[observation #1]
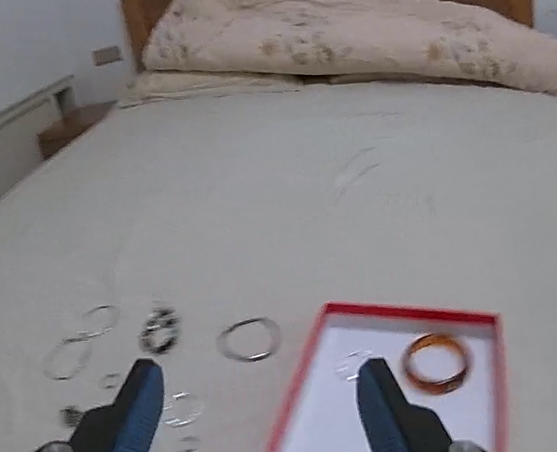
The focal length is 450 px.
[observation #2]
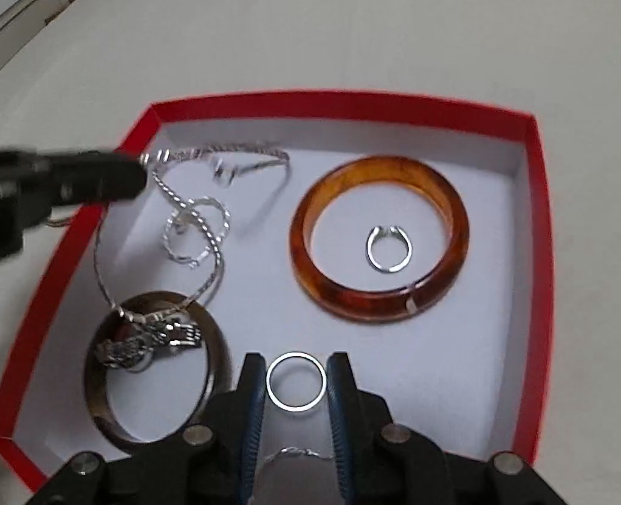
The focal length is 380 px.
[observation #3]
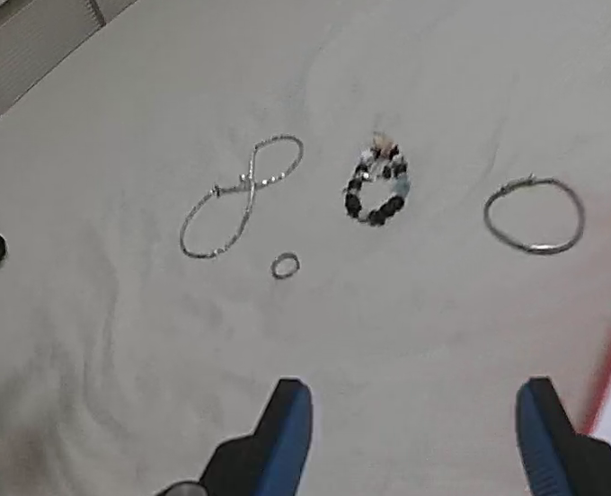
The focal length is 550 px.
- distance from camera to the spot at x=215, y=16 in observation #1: 1.59 m
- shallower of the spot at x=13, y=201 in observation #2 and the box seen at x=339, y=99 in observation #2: the spot at x=13, y=201 in observation #2
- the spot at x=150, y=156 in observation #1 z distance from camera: 1.12 m
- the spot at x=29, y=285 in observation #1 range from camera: 0.68 m
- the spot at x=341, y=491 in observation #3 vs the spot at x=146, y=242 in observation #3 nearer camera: the spot at x=341, y=491 in observation #3
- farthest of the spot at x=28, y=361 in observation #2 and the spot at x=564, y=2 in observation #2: the spot at x=564, y=2 in observation #2
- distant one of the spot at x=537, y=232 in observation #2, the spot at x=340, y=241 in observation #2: the spot at x=340, y=241 in observation #2
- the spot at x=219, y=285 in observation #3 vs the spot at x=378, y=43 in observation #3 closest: the spot at x=219, y=285 in observation #3
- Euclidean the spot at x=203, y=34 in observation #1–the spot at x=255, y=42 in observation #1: 0.23 m
